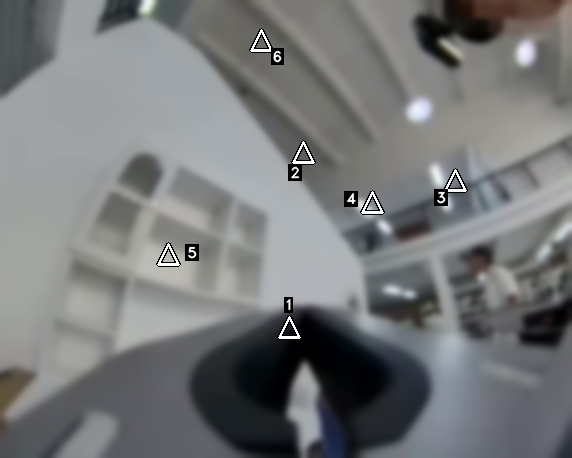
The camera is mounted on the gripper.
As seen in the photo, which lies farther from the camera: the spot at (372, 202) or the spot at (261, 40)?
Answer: spot at (372, 202)
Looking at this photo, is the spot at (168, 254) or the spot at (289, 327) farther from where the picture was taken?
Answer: spot at (168, 254)
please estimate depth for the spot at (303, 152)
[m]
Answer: 5.90
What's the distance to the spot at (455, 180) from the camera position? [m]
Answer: 5.21
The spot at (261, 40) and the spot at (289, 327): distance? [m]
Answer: 5.43
